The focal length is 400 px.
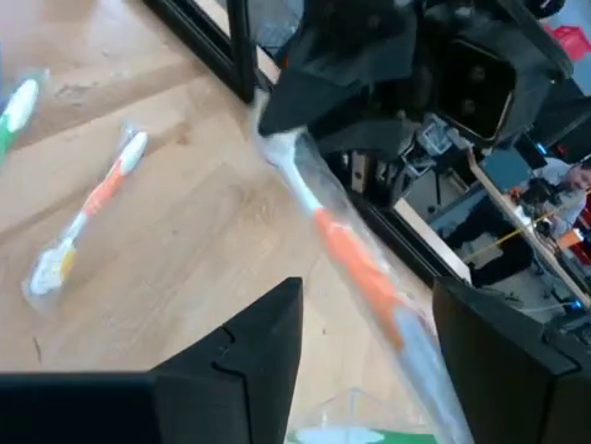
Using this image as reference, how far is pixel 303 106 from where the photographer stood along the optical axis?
0.161m

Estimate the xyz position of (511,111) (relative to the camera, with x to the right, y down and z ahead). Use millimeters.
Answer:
(105, -53, 184)

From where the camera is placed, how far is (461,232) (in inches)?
101.34

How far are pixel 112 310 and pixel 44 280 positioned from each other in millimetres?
40

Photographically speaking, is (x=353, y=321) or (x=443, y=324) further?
(x=353, y=321)

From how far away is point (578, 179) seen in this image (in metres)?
2.250

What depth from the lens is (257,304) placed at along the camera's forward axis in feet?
0.287

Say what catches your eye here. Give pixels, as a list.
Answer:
- brush [358, 270]

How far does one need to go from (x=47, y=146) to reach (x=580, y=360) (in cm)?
32.2

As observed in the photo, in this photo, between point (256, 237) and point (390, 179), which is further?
point (256, 237)

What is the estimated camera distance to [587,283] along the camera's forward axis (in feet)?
7.391

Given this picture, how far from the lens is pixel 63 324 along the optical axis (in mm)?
230

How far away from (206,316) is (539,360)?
26.1 centimetres

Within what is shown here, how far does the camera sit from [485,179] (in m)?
1.957

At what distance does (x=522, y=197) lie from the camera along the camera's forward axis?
221.5cm

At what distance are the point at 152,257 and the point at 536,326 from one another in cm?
26.6

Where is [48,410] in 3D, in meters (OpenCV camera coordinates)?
(-0.022, 0.017, 0.038)

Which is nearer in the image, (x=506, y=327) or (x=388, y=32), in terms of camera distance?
(x=506, y=327)
